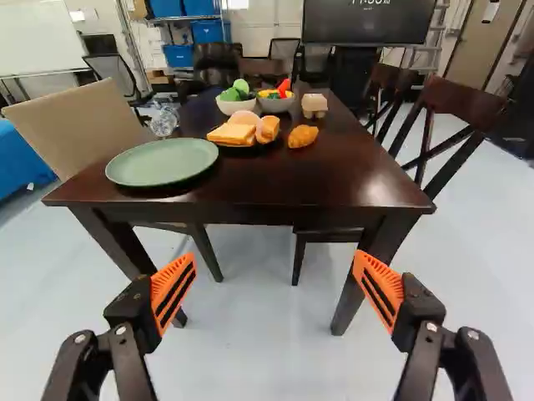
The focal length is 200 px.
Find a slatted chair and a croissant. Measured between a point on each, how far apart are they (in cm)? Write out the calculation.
Slatted chair: at (461, 101), depth ≈ 54.9 cm
Croissant: at (302, 135), depth ≈ 55.4 cm
Difference in the image plane ≈ 46.4 cm
Depth difference = 55.4 - 54.9 = 0.5 cm
Total distance = sqrt(difference in the image plane^2 + depth difference^2) = sqrt(46.4^2 + 0.5^2) = 46.4 cm
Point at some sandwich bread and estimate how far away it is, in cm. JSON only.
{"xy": [233, 134], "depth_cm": 54.3}
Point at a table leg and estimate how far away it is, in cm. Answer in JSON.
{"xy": [352, 300], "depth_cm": 60.7}
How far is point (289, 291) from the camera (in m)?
0.932
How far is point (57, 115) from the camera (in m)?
0.636
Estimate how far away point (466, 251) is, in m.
1.112
